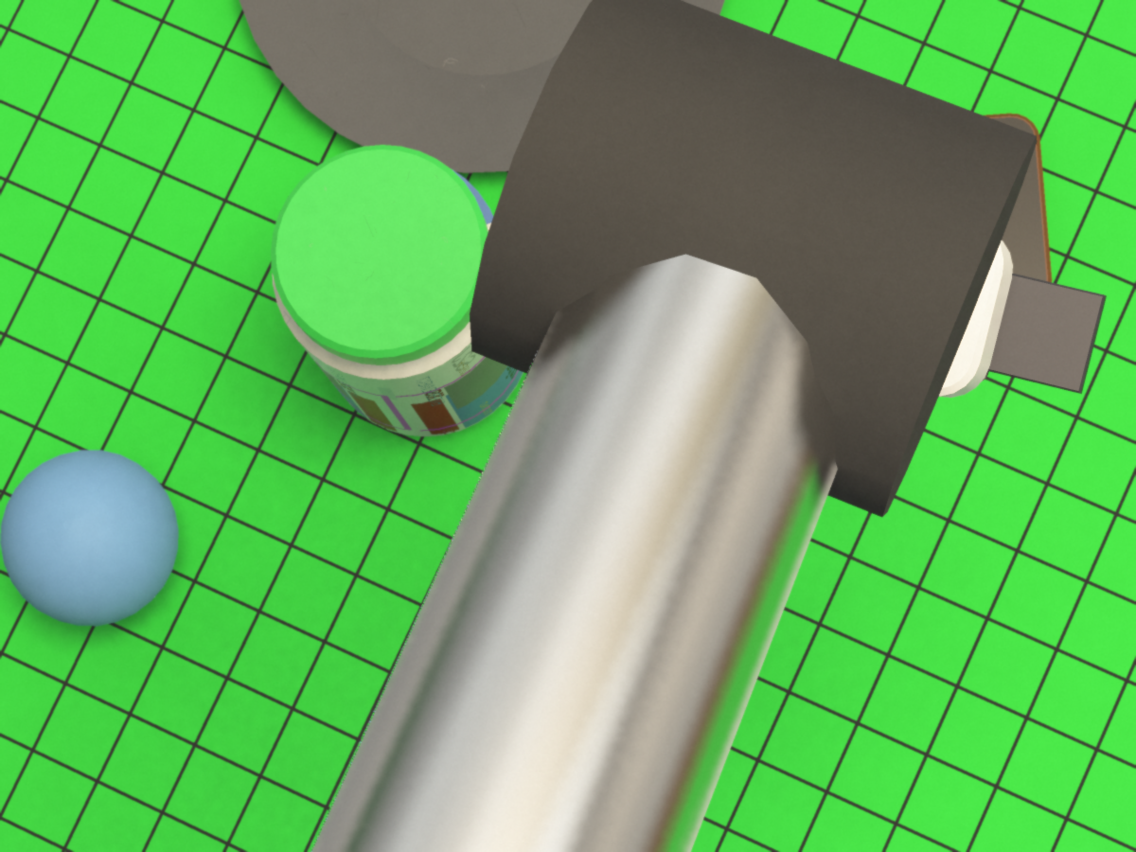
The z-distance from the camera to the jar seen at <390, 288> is 87 centimeters.
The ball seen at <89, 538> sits 93 centimeters from the camera.
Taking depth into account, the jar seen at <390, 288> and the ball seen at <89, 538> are 14 centimeters apart.
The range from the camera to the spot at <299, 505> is 99 centimeters.
